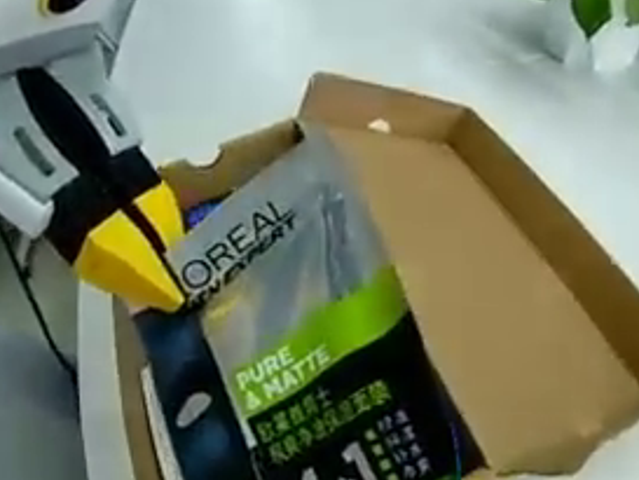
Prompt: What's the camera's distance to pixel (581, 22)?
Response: Estimated at 16.9 in.

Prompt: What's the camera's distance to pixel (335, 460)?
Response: Estimated at 5.5 in.

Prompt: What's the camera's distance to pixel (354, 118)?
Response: Estimated at 15.6 in.

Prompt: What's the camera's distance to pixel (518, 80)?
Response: Estimated at 21.6 in.

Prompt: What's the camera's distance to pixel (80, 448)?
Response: Estimated at 13.0 in.

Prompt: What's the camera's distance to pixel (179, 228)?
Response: Estimated at 8.2 in.

